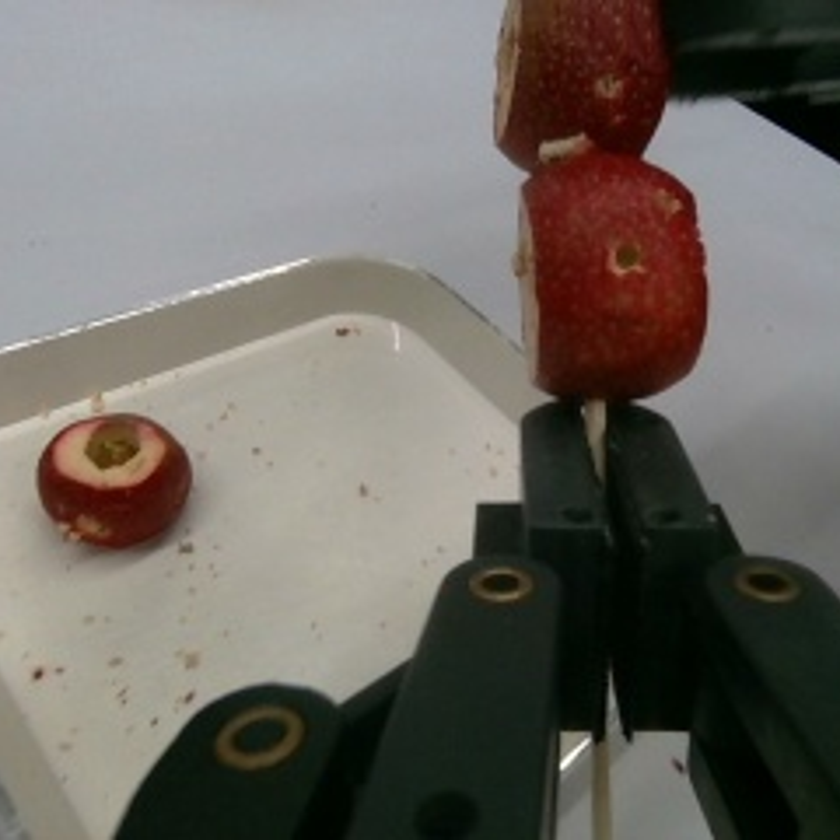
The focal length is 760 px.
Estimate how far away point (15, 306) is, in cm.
20.9
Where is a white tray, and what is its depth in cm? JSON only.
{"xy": [337, 390], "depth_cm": 21.4}
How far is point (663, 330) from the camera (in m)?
0.081
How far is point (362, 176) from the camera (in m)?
0.302
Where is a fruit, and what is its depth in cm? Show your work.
Position in the image: (117, 463)
Endpoints: (99, 419), (130, 544)
Span in the image = sqrt((130 - 99)^2 + (544 - 419)^2) = 129 px
Actual span ≈ 2.8 cm
Distance from the camera = focal length * actual span / span in the image = 760 * 2.8 / 129 = 16.5 cm
